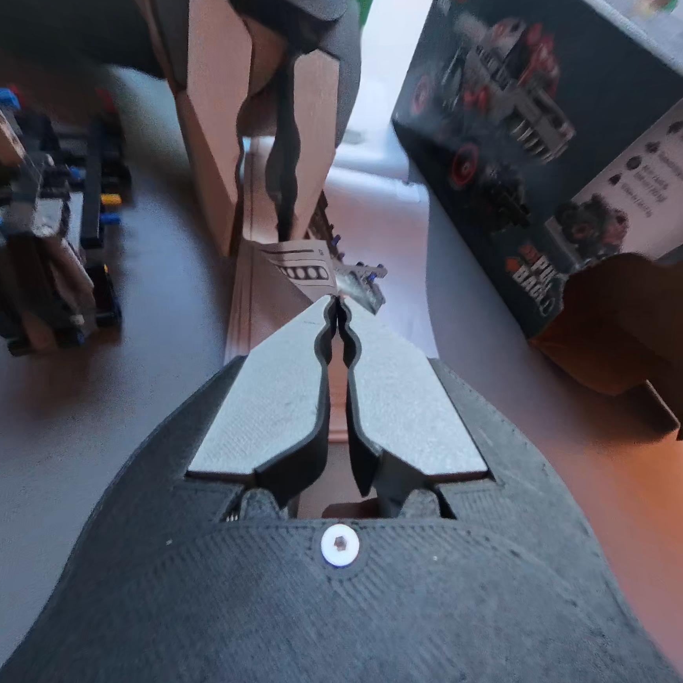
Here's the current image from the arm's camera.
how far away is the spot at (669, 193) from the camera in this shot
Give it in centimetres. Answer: About 14.8 cm
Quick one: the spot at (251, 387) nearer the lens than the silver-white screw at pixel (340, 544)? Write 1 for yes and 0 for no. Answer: 0
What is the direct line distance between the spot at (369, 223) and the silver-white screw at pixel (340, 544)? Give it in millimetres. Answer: About 219 mm
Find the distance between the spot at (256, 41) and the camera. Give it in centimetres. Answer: About 14.4 cm
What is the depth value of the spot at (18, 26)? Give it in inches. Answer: About 8.2 in
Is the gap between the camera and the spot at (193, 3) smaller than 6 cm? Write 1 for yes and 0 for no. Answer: 0
